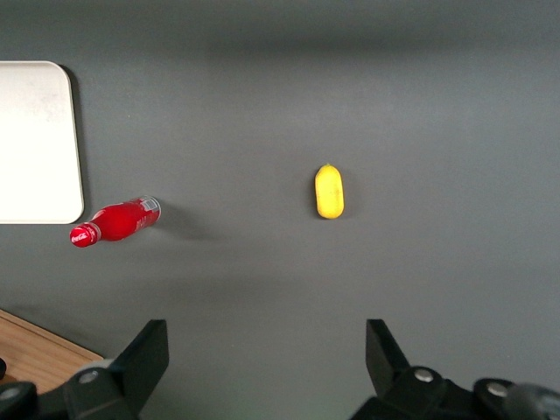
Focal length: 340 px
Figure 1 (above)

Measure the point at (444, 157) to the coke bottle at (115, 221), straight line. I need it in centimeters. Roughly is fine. 52
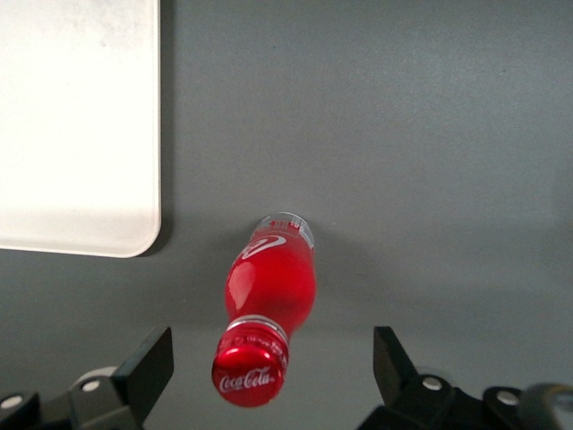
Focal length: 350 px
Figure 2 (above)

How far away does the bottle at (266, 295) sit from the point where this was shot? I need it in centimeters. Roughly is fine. 16
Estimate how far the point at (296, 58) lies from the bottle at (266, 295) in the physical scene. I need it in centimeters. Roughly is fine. 20
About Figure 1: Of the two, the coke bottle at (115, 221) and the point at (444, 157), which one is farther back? point at (444, 157)
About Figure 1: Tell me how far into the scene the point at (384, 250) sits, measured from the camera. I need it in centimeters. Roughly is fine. 59
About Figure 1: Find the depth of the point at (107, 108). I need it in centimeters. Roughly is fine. 56
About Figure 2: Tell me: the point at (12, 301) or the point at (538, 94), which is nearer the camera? point at (538, 94)
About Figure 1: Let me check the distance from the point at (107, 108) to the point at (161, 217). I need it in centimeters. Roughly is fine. 20
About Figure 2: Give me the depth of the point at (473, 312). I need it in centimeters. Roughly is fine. 31
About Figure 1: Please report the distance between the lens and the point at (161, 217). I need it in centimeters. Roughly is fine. 59
